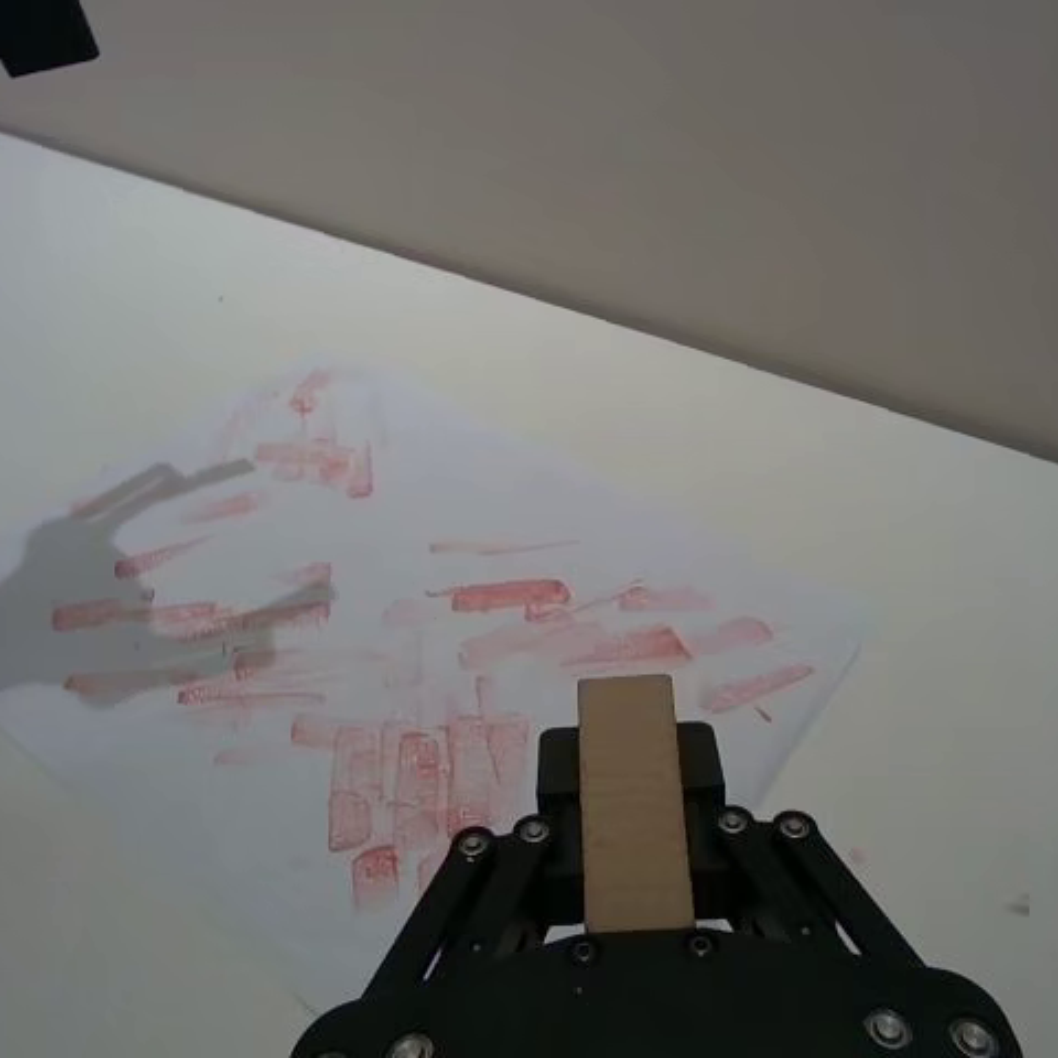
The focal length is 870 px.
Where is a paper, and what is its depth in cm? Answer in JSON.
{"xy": [294, 644], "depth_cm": 30.4}
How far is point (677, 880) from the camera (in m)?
0.133
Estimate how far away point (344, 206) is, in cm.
53.1
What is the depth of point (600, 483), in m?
0.374
